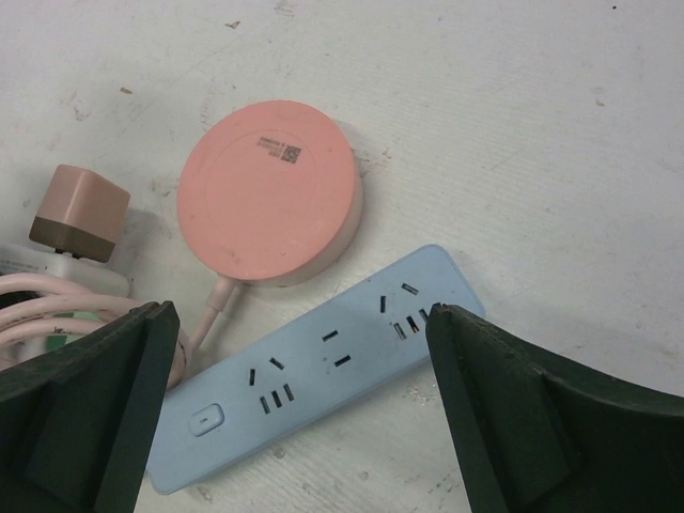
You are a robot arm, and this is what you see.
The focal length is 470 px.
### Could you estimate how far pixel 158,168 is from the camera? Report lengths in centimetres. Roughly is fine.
30 centimetres.

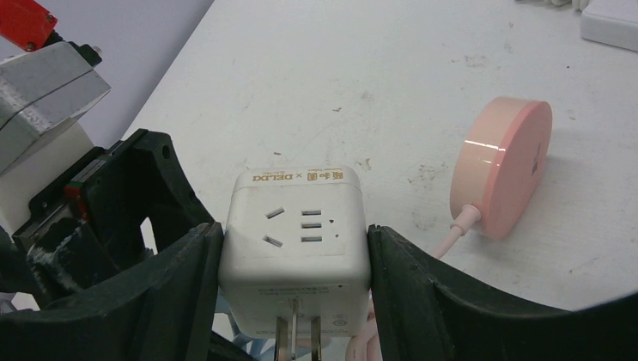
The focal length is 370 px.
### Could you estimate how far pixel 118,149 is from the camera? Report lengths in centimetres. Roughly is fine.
19 centimetres.

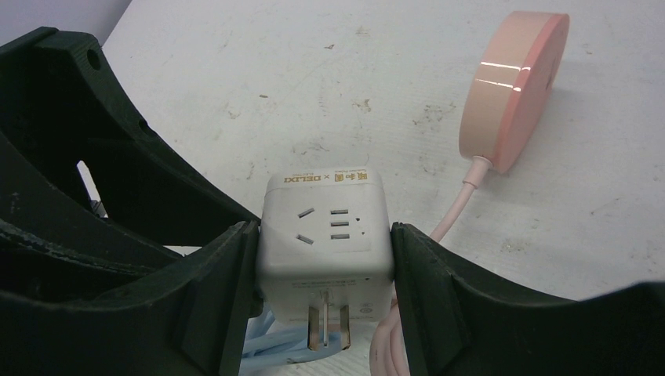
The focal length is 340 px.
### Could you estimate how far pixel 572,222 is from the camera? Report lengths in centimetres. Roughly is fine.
23 centimetres.

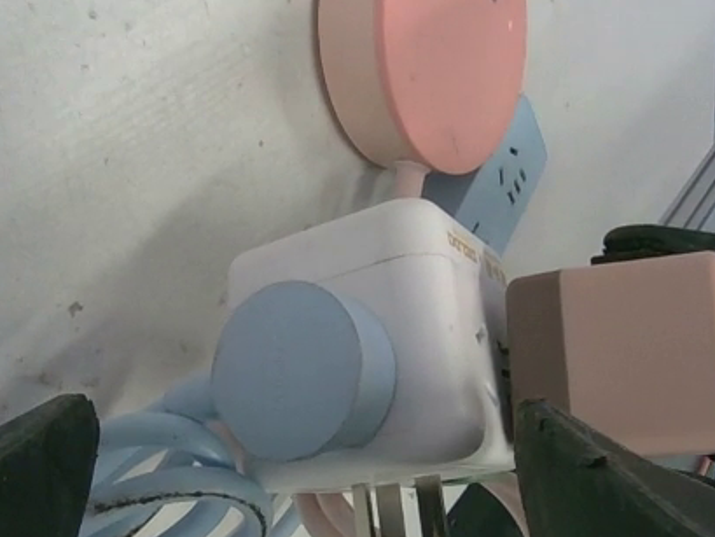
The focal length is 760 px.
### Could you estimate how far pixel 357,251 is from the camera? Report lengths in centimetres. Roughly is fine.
16 centimetres.

